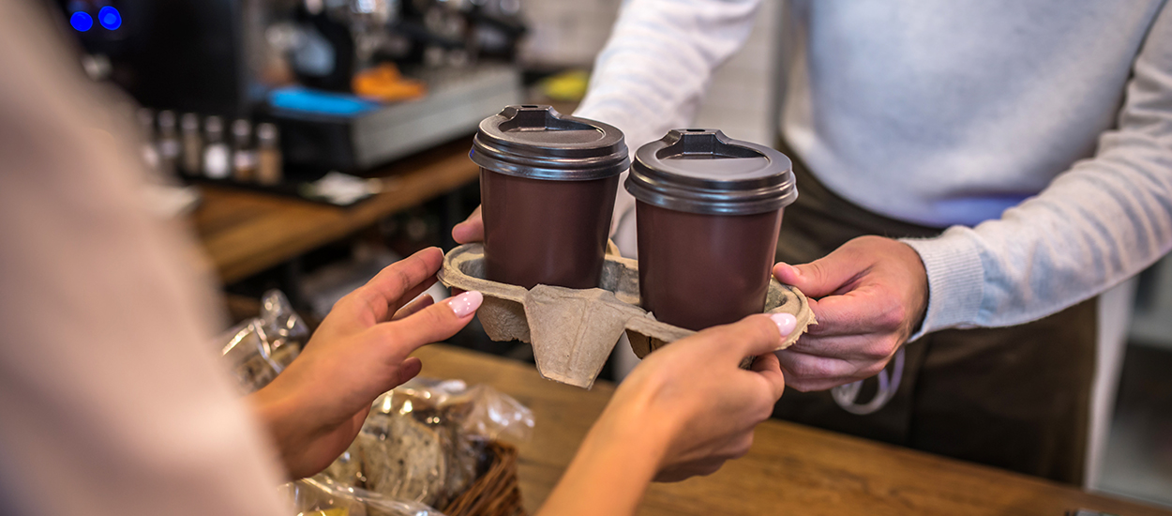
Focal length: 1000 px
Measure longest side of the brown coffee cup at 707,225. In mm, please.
106
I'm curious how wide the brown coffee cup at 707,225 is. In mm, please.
76
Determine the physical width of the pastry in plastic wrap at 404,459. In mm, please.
70
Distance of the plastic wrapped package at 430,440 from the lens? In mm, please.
656
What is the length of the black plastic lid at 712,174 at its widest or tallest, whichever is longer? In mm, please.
85
